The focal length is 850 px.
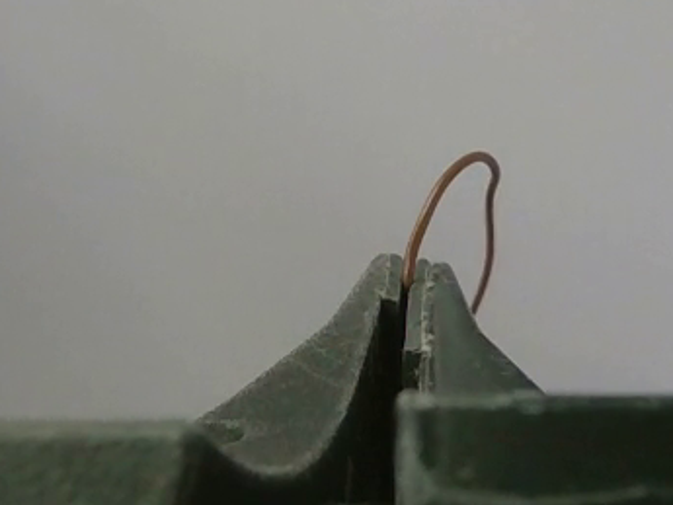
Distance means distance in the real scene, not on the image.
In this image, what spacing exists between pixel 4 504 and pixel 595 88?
0.588 m

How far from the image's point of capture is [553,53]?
57.3cm

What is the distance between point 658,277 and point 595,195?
0.272 feet

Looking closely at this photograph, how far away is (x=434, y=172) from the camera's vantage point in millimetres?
658

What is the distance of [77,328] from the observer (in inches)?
35.00

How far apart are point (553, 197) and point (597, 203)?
0.112 feet

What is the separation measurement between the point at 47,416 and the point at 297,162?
460 mm

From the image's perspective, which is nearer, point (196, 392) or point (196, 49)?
point (196, 49)

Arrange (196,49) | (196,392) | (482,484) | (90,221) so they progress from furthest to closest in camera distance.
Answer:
1. (196,392)
2. (90,221)
3. (196,49)
4. (482,484)

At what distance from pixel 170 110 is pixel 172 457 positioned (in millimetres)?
706

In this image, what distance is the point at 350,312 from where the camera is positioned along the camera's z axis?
0.391ft

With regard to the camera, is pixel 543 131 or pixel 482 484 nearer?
pixel 482 484

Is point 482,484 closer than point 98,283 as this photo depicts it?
Yes

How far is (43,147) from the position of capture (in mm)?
787

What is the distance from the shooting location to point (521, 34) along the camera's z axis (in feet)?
1.885

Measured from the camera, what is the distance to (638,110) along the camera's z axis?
57.0cm

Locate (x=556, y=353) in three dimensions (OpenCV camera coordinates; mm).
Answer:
(185, 84, 699)

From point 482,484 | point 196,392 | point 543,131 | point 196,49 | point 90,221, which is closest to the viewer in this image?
point 482,484

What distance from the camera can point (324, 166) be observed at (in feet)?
2.265

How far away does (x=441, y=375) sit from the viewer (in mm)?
92

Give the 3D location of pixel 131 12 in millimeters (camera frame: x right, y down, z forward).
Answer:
(-161, -191, 683)

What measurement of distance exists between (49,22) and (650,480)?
29.73 inches

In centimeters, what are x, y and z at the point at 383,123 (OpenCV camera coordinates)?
(3.8, -10.0, 65.2)
